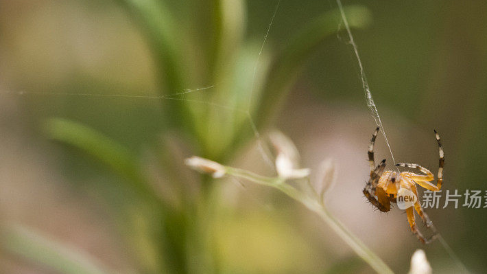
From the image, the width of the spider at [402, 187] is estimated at eleven millimetres.
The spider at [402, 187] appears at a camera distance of one hundred five millimetres.
